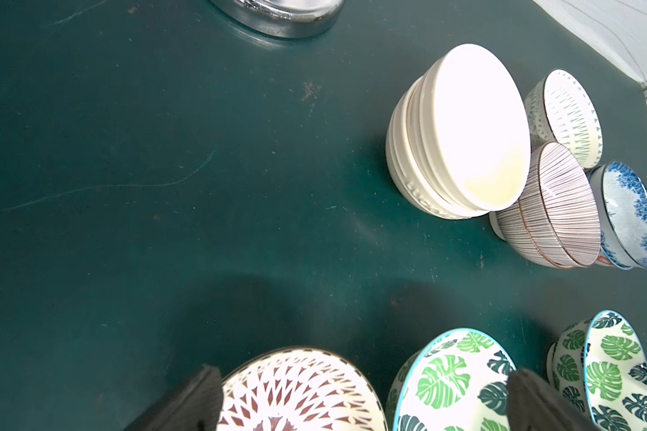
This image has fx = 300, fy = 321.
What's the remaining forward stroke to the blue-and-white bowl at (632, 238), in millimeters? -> 247
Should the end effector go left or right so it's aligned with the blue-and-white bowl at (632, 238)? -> right
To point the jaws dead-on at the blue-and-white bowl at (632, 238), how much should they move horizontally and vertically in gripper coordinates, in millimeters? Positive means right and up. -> [321, -95]
